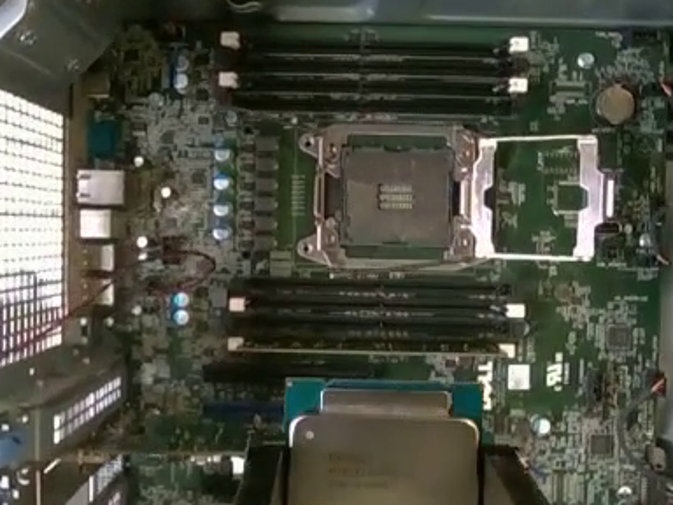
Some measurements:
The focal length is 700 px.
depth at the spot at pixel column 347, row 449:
157mm
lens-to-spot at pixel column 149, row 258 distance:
368mm
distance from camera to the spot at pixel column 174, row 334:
373mm
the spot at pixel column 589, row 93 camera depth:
369mm
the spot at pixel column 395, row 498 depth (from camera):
157mm
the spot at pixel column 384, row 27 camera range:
369mm
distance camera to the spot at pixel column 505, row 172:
370mm
